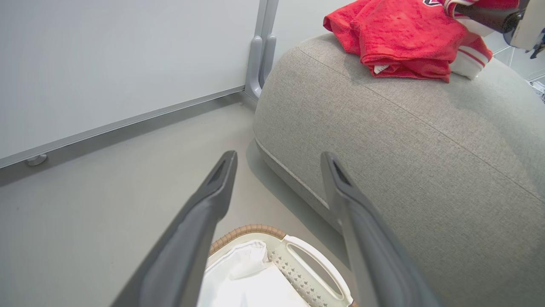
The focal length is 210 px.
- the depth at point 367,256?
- 6.1 centimetres
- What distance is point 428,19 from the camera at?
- 27.5 centimetres
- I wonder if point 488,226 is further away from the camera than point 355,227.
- yes
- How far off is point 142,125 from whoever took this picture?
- 56.0 centimetres
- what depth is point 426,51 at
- 26.8 centimetres
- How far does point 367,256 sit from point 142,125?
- 63.6 centimetres
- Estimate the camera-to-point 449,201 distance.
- 25.1 centimetres
